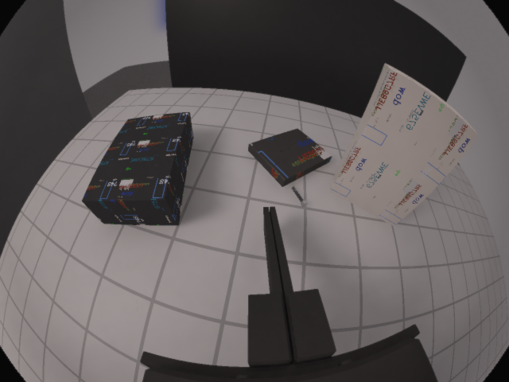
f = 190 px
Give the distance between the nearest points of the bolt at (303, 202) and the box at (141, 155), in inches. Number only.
4.6

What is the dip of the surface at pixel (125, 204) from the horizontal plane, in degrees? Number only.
90

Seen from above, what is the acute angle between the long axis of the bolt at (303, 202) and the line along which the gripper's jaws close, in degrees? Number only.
67

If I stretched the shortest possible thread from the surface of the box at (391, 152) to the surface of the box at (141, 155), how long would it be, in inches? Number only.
6.4

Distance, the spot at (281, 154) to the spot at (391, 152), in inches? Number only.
4.9

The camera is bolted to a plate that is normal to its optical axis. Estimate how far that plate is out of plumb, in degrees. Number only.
52

